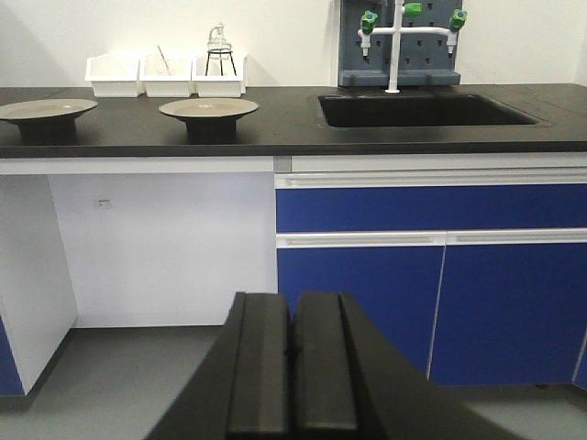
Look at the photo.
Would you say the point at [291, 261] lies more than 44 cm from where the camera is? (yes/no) Yes
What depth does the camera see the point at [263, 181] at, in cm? Estimated at 136.8 cm.
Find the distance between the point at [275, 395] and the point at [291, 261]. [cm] 99.4 cm or so.
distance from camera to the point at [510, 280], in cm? Its depth is about 108.8 cm.
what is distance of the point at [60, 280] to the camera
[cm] I'd estimate 141.4 cm.
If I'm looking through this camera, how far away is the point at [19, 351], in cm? Roughly 120.4 cm.
